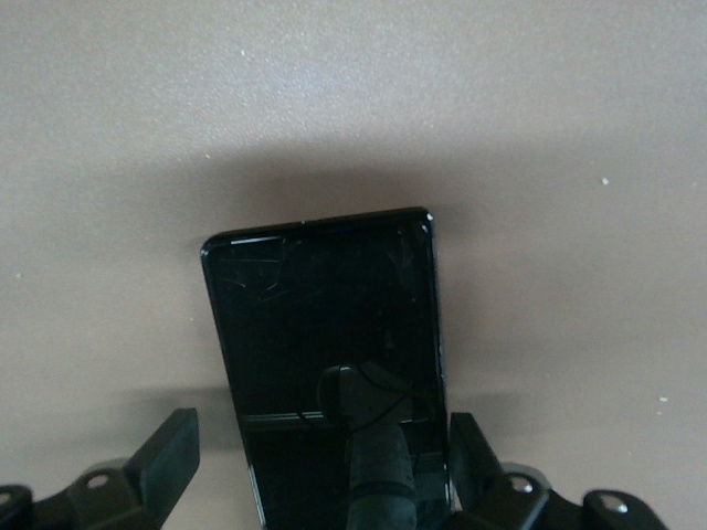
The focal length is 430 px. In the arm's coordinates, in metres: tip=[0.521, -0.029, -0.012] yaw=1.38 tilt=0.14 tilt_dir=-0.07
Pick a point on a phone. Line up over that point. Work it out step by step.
Phone: at (325, 308)
Spot straight below the gripper: (328, 422)
Gap right in the picture: about 0.002 m
Gap up in the picture: about 0.053 m
Picture right, in the arm's axes = (cos(yaw), sin(yaw)) = (cos(1.38), sin(1.38)) = (0.190, 0.982)
Picture up, in the arm's axes = (-sin(yaw), cos(yaw)) = (-0.982, 0.190)
Move = gap right * picture right + gap up * picture up = 0.002 * (0.190, 0.982) + 0.053 * (-0.982, 0.190) = (-0.052, 0.012) m
New position = tip + move = (0.521, -0.029) + (-0.052, 0.012) = (0.469, -0.017) m
Length of the move = sqrt((-0.052)^2 + 0.012^2) = 0.053 m
Lined up before the move (within 0.02 m)? 0.053 >= 0.02, so no
